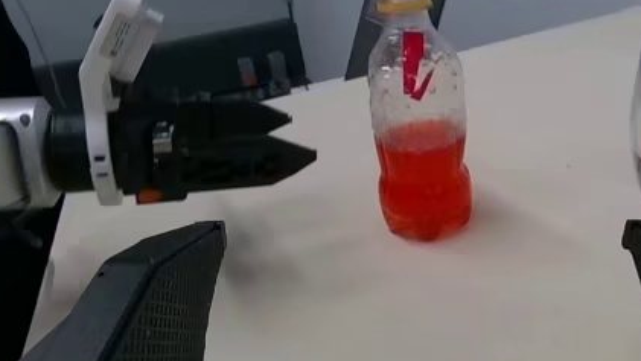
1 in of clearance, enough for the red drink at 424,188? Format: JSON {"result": false}
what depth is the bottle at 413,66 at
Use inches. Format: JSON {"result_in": 12.9}
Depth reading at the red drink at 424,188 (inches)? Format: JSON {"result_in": 14.0}
